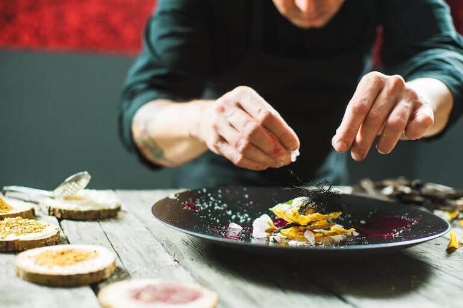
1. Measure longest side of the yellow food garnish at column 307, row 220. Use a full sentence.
Along its longest axis, the yellow food garnish at column 307, row 220 measures 96 millimetres.
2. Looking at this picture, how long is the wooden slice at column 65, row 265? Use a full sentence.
In real life, the wooden slice at column 65, row 265 is about 93 millimetres long.
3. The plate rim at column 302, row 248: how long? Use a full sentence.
The longest measurement of the plate rim at column 302, row 248 is around 272 millimetres.
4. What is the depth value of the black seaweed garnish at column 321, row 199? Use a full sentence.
From where the picture was taken, the black seaweed garnish at column 321, row 199 is about 720 millimetres away.
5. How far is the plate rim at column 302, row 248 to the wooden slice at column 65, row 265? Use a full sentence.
The distance of the plate rim at column 302, row 248 from the wooden slice at column 65, row 265 is about 222 millimetres.
